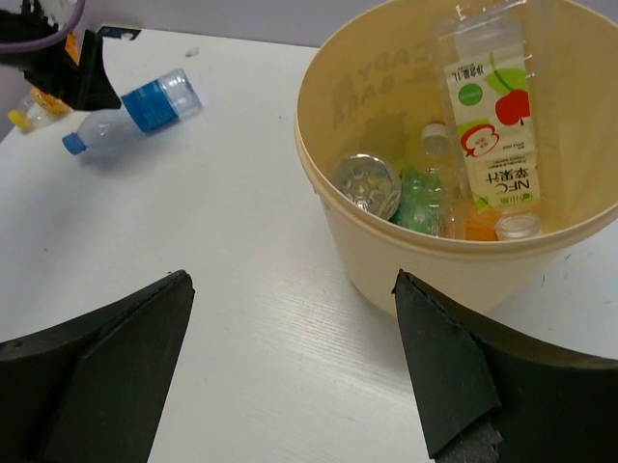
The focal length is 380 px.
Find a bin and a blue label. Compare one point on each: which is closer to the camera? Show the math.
Bin: pixel (368, 96), depth ≈ 37.6 cm
Blue label: pixel (149, 106), depth ≈ 59.5 cm
Comparison: 37.6 < 59.5
Closer: bin
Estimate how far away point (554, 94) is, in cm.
31.4
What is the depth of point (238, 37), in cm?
71.3
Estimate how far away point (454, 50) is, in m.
0.297
